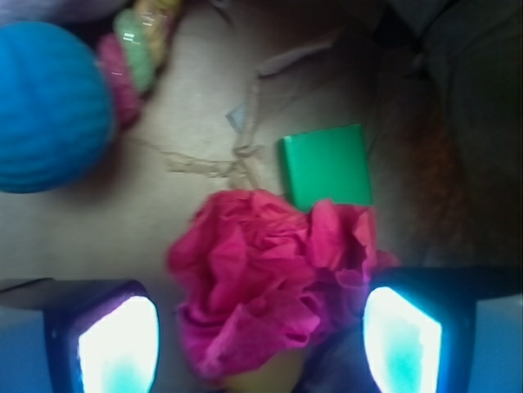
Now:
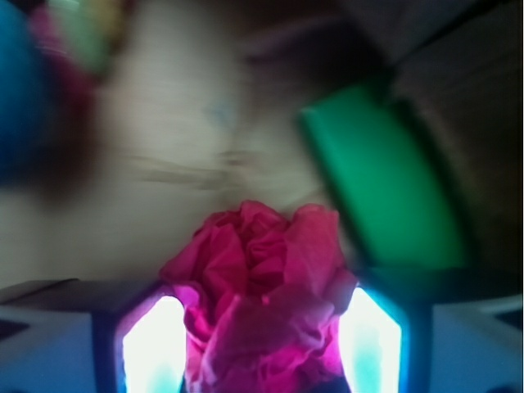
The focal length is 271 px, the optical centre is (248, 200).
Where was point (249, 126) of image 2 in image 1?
[252, 126]
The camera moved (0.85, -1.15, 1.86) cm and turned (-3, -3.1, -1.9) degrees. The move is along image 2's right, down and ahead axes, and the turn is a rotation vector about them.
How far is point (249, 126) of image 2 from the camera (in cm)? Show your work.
Same point in image 1: (252, 126)
Lens distortion: small
Corrected for the turn = (252, 126) rotated by (3, 3.1, 1.9) degrees = (270, 111)
Disparity in x = 270 - 249 = 21 px
Pixels from centre = 270 - 248 = 22 px
Depth = (focal length * move right - pixels from centre * move ahead) / disparity = (271 * 0.85 - 22 * 1.86) / 21 = (230.35 - 40.92) / 21 = 189.43 / 21 = 9.0 cm
